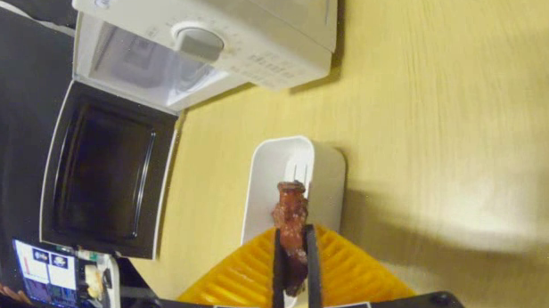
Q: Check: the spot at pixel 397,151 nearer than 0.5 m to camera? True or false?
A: True.
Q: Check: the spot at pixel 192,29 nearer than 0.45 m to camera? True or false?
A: True.
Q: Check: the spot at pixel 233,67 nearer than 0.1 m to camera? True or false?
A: False.
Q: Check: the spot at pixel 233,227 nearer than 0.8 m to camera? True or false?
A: True.
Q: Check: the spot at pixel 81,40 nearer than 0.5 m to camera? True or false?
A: True.
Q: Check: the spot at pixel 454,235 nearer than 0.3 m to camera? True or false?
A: True.
